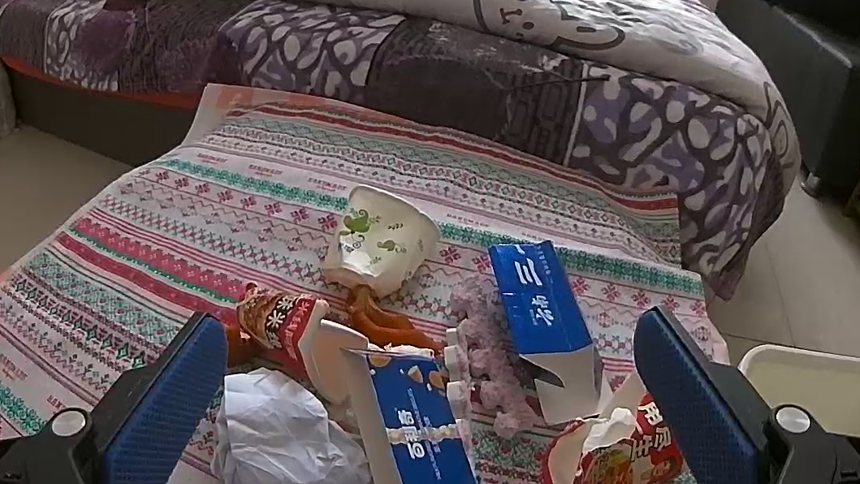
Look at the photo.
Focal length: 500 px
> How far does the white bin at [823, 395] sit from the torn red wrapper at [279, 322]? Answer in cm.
Roughly 48.0 cm
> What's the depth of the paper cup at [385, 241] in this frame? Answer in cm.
Roughly 38.8 cm
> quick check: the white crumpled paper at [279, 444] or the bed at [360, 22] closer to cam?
The white crumpled paper
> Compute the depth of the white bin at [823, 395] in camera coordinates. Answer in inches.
Roughly 13.0 in
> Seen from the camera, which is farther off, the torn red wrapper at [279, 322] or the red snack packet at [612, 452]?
The torn red wrapper
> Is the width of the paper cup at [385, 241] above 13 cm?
No
